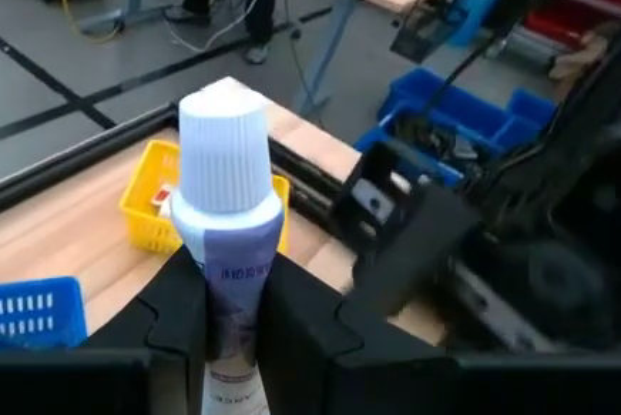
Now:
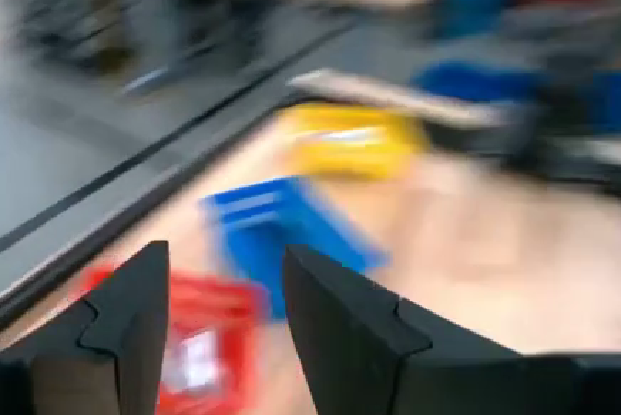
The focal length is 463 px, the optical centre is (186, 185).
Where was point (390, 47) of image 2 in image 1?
[371, 43]
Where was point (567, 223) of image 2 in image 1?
hidden
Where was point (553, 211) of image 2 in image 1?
hidden
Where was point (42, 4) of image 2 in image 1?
out of view
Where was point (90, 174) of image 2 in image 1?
[7, 116]
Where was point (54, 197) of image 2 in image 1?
out of view
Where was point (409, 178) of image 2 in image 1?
hidden
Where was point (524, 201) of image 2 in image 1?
hidden
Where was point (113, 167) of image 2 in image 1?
[35, 113]
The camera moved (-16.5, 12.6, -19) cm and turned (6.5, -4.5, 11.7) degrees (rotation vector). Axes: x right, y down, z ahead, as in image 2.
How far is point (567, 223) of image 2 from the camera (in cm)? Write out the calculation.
Same point in image 1: hidden, so can't triangulate
Estimated depth ≈ 55.4 cm
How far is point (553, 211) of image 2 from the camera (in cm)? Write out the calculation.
Same point in image 1: hidden, so can't triangulate
Estimated depth ≈ 57.3 cm
